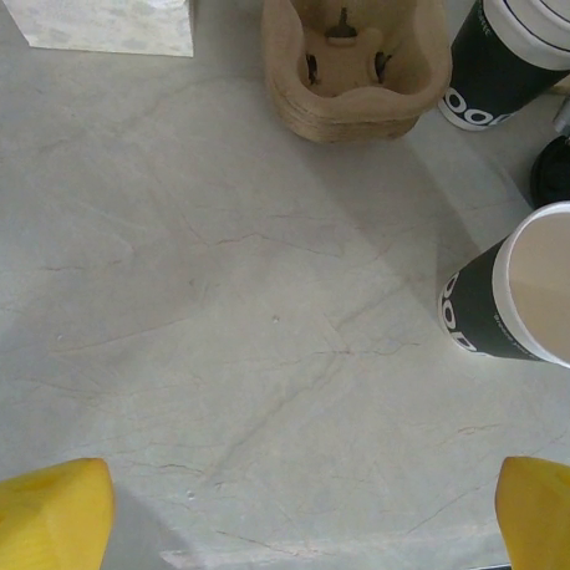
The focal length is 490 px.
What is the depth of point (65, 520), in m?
0.076
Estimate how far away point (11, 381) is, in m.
0.299
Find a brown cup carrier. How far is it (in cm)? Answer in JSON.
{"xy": [355, 67], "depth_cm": 32.5}
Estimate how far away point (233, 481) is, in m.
0.311
